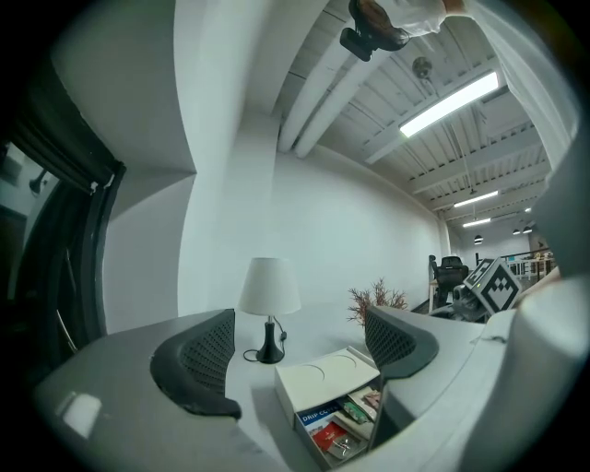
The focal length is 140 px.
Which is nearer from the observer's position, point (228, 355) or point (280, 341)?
point (228, 355)

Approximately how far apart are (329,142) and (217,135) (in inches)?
60.86

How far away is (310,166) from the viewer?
58.10 inches

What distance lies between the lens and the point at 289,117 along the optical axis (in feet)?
3.402

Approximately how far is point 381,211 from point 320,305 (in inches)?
61.55

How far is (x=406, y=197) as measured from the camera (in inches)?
86.96

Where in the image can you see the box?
(324, 376)

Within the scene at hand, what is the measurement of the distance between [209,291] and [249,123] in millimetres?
1471

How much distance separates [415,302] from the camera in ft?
6.173

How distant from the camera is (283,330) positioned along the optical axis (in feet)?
2.004

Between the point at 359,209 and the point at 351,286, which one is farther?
the point at 359,209

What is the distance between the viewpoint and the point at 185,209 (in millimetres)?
330

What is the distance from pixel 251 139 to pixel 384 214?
1.938 metres

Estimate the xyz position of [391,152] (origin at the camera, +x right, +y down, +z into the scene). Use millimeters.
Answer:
(1431, -1274, 1669)

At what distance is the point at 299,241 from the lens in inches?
50.15

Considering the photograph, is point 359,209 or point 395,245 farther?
point 395,245

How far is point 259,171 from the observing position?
1062 millimetres

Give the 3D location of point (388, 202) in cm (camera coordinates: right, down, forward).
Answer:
(145.0, -54.4, 192.5)
